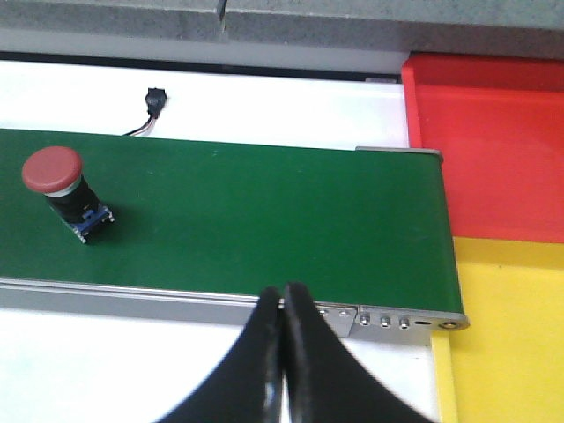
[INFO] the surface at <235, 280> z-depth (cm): 32.8
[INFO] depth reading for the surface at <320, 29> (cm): 48.4
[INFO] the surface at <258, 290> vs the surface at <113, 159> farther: surface at <113, 159>
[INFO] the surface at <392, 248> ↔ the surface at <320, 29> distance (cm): 27.4
